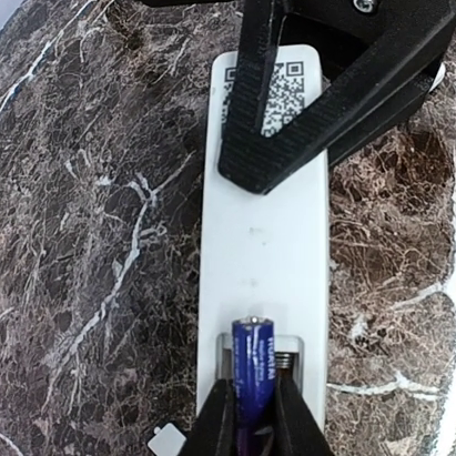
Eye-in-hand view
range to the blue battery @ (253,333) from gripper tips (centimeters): 2.2
